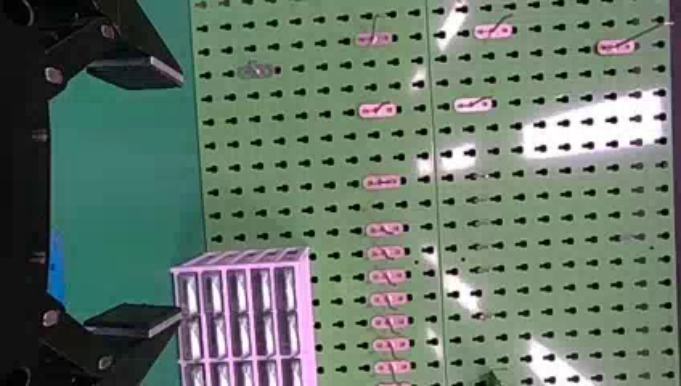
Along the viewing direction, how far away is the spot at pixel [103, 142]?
43.7 centimetres
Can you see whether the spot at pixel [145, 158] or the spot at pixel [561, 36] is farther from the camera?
The spot at pixel [561, 36]
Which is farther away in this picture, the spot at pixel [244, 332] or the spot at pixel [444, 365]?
The spot at pixel [444, 365]
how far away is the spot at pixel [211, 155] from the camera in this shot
73.3 centimetres
